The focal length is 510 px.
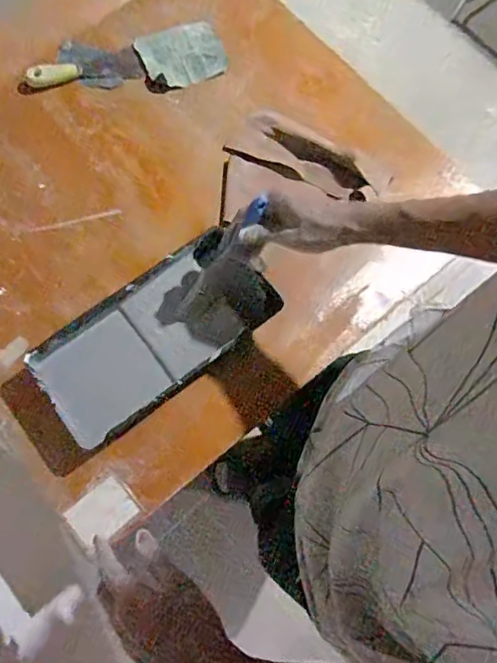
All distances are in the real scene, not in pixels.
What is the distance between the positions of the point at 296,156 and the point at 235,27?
0.269 meters

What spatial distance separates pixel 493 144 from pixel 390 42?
54.9cm

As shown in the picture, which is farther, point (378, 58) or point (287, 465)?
point (378, 58)

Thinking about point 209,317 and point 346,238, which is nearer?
point 346,238

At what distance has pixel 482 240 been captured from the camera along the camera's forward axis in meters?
0.512

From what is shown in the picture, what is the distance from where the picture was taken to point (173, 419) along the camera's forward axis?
0.681 metres

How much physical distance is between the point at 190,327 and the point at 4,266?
29.2 cm

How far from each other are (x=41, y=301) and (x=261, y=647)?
0.519m

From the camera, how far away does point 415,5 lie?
1.960m

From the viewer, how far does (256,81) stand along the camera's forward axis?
32.61 inches

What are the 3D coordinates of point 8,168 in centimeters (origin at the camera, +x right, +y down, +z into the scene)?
(-37.0, -25.0, 74.2)

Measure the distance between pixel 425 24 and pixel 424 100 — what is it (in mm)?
259

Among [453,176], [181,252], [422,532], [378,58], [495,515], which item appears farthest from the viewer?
[378,58]

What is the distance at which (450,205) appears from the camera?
516 mm

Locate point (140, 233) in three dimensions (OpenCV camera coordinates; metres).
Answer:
(-0.167, -0.148, 0.756)

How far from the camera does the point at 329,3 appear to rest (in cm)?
195.6

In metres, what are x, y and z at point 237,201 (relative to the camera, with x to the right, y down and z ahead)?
(-0.020, -0.199, 0.783)

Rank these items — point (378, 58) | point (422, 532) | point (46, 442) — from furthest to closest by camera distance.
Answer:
point (378, 58) → point (46, 442) → point (422, 532)

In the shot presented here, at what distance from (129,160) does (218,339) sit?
31.7 cm

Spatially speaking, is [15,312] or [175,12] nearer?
[15,312]

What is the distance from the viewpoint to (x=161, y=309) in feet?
2.231

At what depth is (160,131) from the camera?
79.2cm

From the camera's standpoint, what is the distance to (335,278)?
0.767 metres
